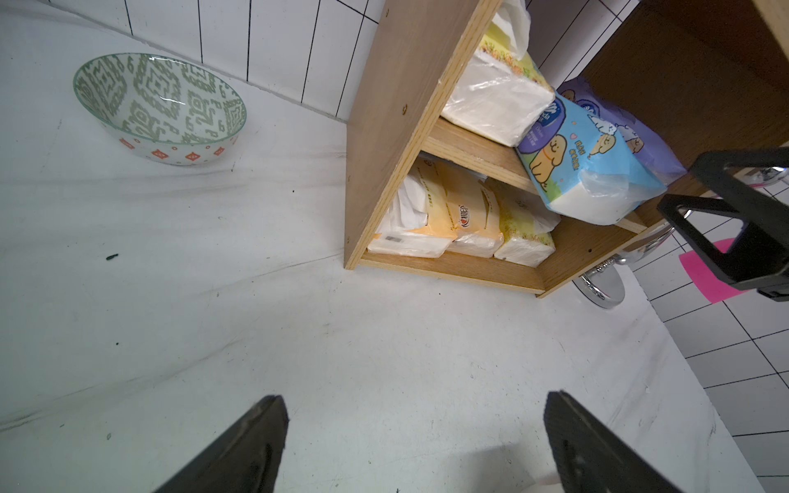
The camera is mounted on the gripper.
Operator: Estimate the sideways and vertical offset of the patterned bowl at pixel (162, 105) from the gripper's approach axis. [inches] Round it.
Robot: left by 10, up by 3
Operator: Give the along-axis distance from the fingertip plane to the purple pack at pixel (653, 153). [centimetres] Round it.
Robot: 22
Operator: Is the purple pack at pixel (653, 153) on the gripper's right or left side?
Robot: right
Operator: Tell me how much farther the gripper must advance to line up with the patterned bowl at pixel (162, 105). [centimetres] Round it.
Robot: 26
